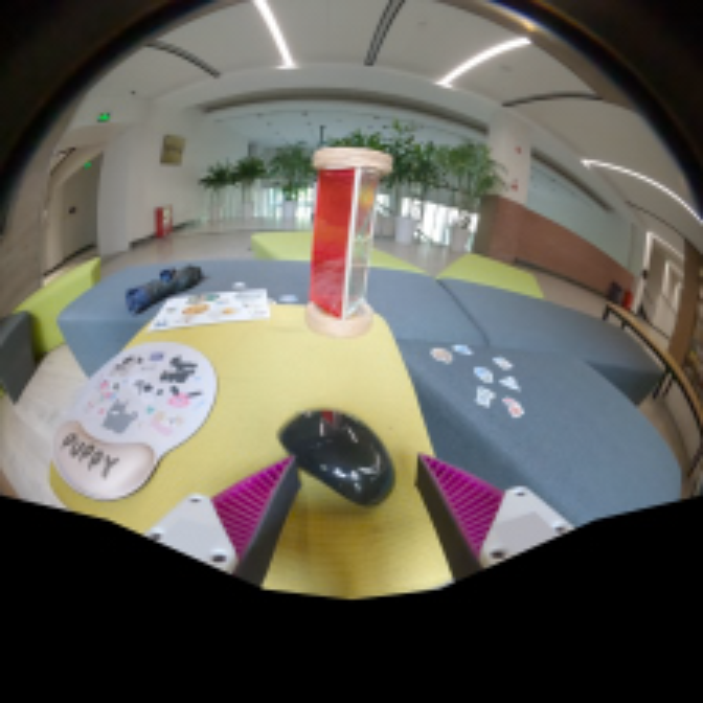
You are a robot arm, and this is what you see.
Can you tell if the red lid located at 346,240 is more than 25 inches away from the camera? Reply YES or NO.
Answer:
NO
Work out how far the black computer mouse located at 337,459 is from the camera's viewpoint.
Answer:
7.3 inches
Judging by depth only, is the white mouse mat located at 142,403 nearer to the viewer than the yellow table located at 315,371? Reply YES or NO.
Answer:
YES
